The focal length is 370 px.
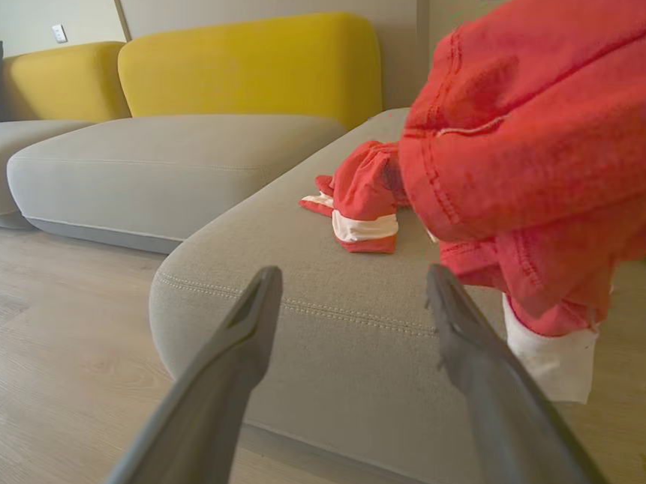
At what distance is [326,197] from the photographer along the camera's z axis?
1.840ft

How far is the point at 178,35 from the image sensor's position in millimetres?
1549

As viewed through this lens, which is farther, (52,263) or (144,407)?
(52,263)

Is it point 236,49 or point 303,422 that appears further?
point 236,49

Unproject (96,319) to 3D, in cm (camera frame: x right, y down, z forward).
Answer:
(-59.6, 20.5, 103.7)

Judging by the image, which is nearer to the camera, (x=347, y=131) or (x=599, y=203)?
(x=599, y=203)

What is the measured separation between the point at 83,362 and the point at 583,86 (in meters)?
1.066

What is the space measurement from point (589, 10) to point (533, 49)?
0.024 metres

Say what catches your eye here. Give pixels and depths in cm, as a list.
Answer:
- small white switch [61,33]: 220.6 cm
- cream wall [0,2]: 231.4 cm
- yellow backrest [247,64]: 140.6 cm

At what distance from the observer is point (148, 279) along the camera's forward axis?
3.827 ft

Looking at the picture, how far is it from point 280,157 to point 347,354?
68.0 cm

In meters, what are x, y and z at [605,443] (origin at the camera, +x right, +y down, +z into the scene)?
(0.464, 0.335, 0.552)

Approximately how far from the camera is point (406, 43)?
4.594 feet

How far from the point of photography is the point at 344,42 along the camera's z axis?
1230 mm

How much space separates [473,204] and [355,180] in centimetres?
31.4

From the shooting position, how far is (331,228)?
20.29 inches

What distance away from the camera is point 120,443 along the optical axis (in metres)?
0.686

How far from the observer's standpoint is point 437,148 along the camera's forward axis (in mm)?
163
